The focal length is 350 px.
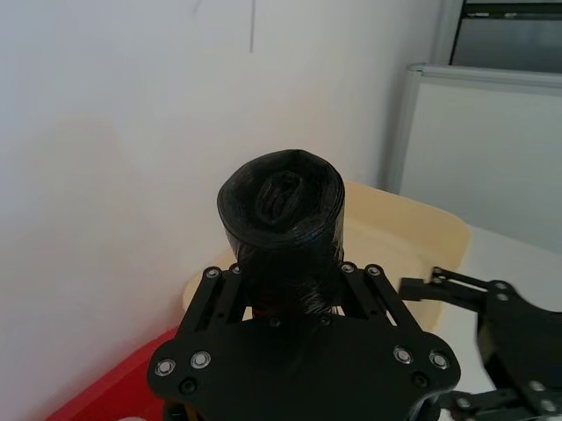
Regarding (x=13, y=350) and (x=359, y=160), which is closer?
(x=13, y=350)

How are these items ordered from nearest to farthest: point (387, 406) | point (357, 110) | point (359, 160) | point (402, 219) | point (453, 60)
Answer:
point (387, 406) < point (402, 219) < point (357, 110) < point (359, 160) < point (453, 60)

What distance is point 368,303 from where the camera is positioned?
0.139 m

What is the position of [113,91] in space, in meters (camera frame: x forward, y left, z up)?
(0.268, 0.130, 0.094)

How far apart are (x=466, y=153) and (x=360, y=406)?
715 mm

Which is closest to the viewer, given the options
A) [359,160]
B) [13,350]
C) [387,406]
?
[387,406]

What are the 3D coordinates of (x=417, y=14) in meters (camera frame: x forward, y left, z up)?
(0.701, -0.282, 0.405)

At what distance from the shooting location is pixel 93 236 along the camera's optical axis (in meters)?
0.297

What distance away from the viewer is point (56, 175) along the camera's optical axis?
25.6cm

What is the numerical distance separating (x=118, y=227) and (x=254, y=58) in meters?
0.228

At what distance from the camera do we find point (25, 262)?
256mm

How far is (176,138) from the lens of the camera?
1.109 feet

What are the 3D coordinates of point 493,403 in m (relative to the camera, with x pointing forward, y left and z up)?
(0.179, -0.112, -0.101)

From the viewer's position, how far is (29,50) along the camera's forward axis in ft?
0.704

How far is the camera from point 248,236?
4.54 inches

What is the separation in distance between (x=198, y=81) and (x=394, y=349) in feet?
0.993

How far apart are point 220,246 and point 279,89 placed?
0.215 m

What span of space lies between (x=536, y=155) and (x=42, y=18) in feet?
2.419

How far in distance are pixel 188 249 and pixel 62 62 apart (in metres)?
0.229

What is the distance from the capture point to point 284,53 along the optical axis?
16.39 inches

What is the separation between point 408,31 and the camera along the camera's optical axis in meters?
0.696

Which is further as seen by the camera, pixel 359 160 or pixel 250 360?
pixel 359 160

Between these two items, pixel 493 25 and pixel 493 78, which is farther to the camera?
pixel 493 25
